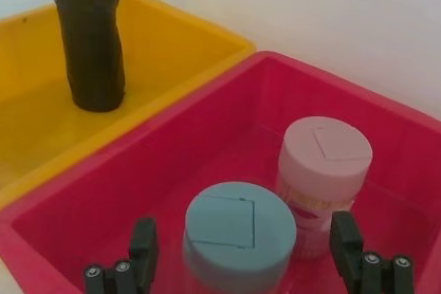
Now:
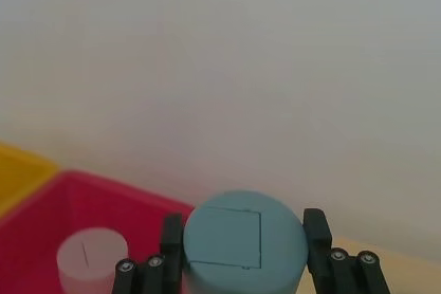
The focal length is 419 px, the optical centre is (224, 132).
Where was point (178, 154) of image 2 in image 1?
[394, 53]
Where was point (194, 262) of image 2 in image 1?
moved
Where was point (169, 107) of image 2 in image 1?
out of view
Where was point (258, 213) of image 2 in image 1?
moved
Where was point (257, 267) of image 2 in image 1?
moved
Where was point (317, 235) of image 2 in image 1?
on the gripper
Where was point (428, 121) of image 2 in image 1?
out of view
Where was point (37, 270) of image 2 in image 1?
[221, 159]
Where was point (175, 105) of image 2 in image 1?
out of view
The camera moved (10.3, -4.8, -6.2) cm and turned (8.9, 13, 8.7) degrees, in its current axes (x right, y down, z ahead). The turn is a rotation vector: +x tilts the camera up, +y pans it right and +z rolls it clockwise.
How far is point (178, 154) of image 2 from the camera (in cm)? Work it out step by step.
In image 1: (394, 53)
Lens distortion: small
Corrected for the turn = (394, 53) rotated by (-8.9, -13, -8.7) degrees = (281, 106)
Parallax in x = 281 - 178 = 103 px
Pixels from centre = 281 - 224 = 57 px
Depth = (focal length × move right - pixels from centre × move ahead) / parallax = (419 × 10.3 - 57 × (-6.2)) / 103 = (4315.7 - (-353.4)) / 103 = 4669.1 / 103 = 45.3 cm
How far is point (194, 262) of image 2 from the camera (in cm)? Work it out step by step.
In image 1: it moved, so can't triangulate
Estimated depth ≈ 15.2 cm
